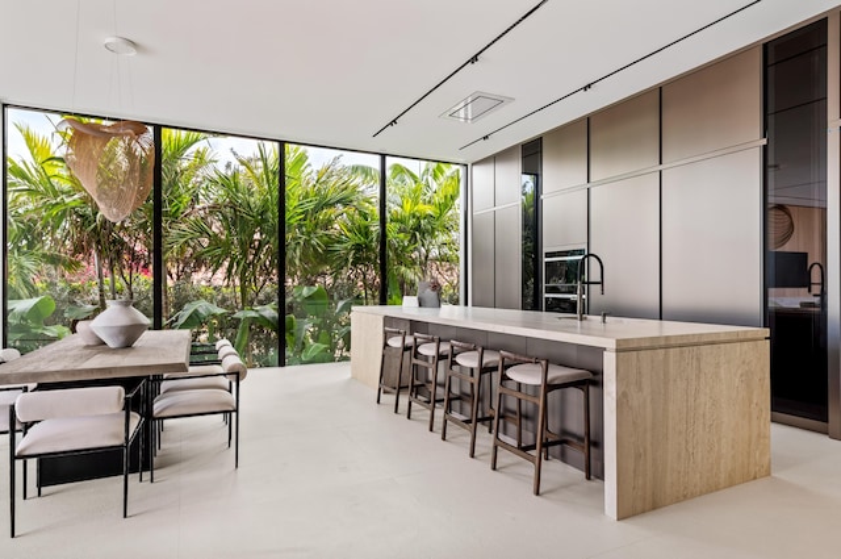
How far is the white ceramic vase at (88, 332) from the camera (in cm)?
313.7
